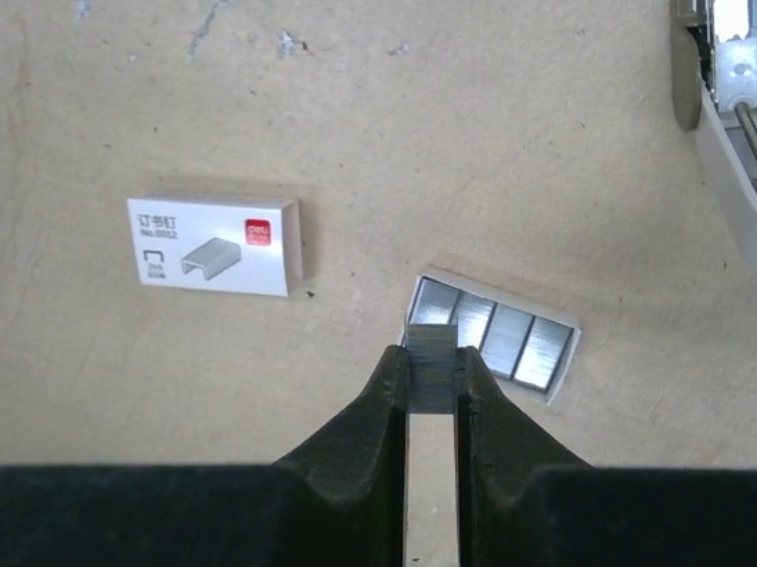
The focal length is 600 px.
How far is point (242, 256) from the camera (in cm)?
19.7
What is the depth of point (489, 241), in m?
0.201
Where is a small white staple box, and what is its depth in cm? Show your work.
Pixel: (219, 245)
Edges: (134, 244), (301, 247)
Size in pixels = sqrt((301 - 134)^2 + (247 - 244)^2) = 167 px
Real size: about 5.6 cm
Distance = focal length * real size / size in pixels = 600 * 5.6 / 167 = 20.1 cm
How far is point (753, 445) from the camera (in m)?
0.210
